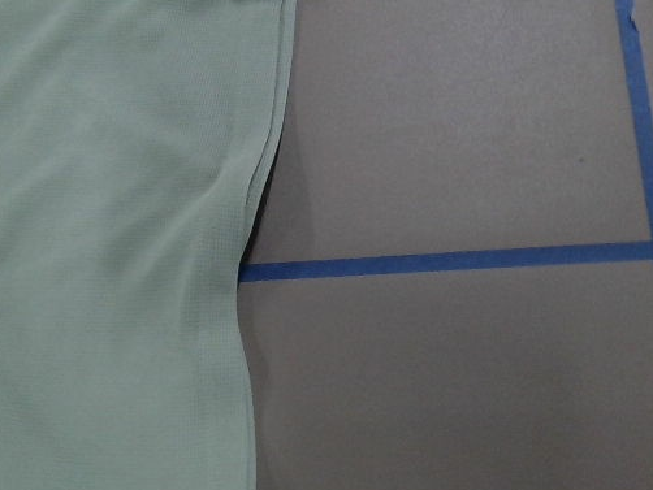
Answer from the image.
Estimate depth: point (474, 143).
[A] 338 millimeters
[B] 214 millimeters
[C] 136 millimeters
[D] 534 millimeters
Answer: A
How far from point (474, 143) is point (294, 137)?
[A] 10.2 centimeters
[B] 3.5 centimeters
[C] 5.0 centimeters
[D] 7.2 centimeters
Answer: A
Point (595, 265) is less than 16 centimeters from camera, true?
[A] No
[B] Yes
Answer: A
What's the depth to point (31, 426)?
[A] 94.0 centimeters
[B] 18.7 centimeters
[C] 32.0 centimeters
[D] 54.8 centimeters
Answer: C
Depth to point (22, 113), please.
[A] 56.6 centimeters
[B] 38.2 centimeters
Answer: B
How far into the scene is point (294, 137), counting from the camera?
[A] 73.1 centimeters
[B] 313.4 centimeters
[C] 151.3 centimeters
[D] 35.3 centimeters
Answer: D
